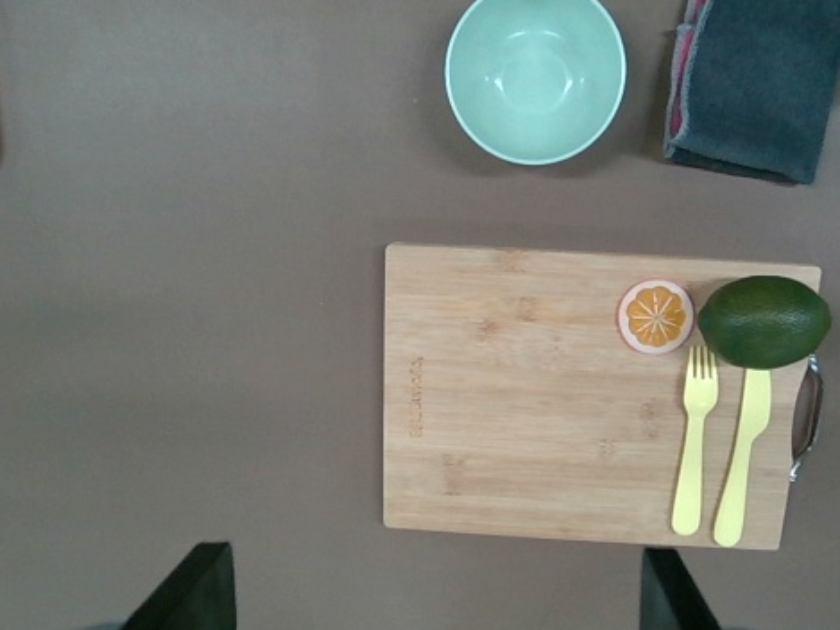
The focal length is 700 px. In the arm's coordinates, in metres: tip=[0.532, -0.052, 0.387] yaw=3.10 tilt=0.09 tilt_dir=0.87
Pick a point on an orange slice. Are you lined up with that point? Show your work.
Orange slice: pixel (654, 314)
Where the gripper would land: (499, 297)
Gap right in the picture ≈ 0.119 m
Gap up in the picture ≈ -0.012 m
Picture right, in the arm's axes = (cos(yaw), sin(yaw)) = (cos(3.10), sin(3.10)) = (-0.999, 0.042)
Picture up, in the arm's axes = (-sin(yaw), cos(yaw)) = (-0.042, -0.999)
Move = gap right × picture right + gap up × picture up = 0.119 × (-0.999, 0.042) + (-0.012) × (-0.042, -0.999) = (-0.118, 0.017) m
Goal = tip + move = (0.532, -0.052) + (-0.118, 0.017) = (0.414, -0.035) m
Length of the move = √((-0.118)² + 0.017²) = 0.119 m
Lined up (within 0.02 m)? 0.119 ≥ 0.02, so no
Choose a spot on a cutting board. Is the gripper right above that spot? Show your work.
Cutting board: pixel (531, 426)
Where the gripper would land: (499, 297)
Gap right in the picture ≈ 0.025 m
Gap up in the picture ≈ -0.105 m
Picture right, in the arm's axes = (cos(yaw), sin(yaw)) = (cos(3.10), sin(3.10)) = (-0.999, 0.042)
Picture up, in the arm's axes = (-sin(yaw), cos(yaw)) = (-0.042, -0.999)
Move = gap right × picture right + gap up × picture up = 0.025 × (-0.999, 0.042) + (-0.105) × (-0.042, -0.999) = (-0.021, 0.106) m
Goal = tip + move = (0.532, -0.052) + (-0.021, 0.106) = (0.511, 0.054) m
Length of the move = √((-0.021)² + 0.106²) = 0.108 m
Lined up (within 0.02 m)? 0.108 ≥ 0.02, so no
